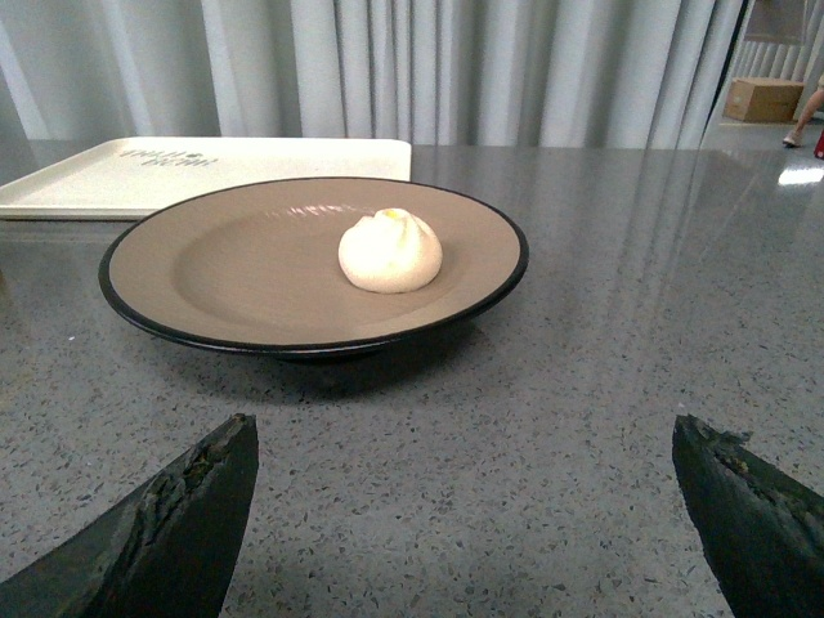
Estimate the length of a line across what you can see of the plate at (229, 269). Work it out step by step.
True span ≈ 20.4 cm
Opposite edges: (101, 268), (525, 268)
Span in the image = 525 − 101 = 424 px
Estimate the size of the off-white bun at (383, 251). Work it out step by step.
True span ≈ 5.6 cm
Opposite edges: (339, 251), (440, 251)
Span in the image = 440 − 339 = 101 px
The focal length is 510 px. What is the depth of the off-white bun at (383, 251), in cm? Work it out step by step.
Depth = focal length × true span ÷ span in the image = 510 × 5.6 ÷ 101 = 28.3 cm
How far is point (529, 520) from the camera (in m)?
0.181
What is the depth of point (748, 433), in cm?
22.0
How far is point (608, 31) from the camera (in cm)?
63.8
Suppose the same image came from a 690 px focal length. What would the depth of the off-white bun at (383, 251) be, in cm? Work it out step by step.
Depth = focal length × true span ÷ span in the image = 690 × 5.6 ÷ 101 = 38.3 cm
